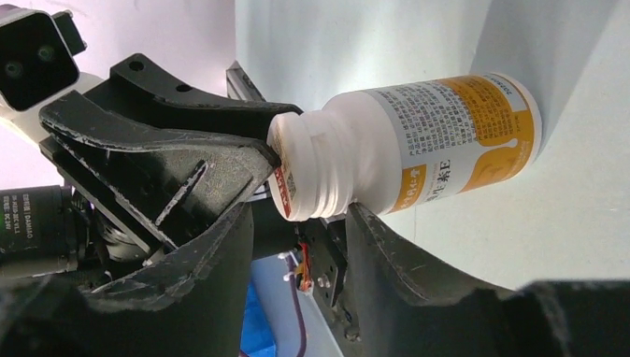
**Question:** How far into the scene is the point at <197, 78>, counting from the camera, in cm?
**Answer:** 62.6 cm

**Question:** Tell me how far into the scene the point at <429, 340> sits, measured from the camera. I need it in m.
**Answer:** 0.055 m

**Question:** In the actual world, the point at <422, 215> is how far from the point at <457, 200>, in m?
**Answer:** 0.035 m

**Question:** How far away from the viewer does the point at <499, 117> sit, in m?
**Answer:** 0.157 m

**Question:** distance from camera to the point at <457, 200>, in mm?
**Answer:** 222 mm

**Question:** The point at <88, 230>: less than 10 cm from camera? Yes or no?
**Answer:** No

